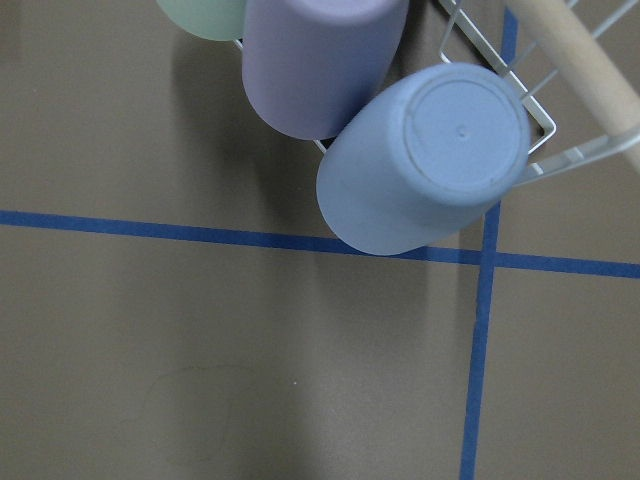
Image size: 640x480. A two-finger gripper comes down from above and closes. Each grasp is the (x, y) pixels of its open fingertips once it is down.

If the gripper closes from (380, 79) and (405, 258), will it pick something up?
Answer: Yes

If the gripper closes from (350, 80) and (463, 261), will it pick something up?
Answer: Yes

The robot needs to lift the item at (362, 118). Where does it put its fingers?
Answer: [[370, 74], [453, 260]]

